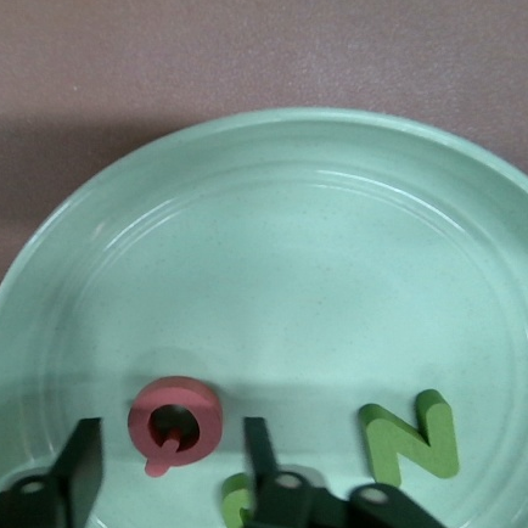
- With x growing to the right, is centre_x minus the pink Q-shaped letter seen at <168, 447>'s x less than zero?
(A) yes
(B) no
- B
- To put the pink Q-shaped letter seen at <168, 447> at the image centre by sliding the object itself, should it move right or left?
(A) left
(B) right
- B
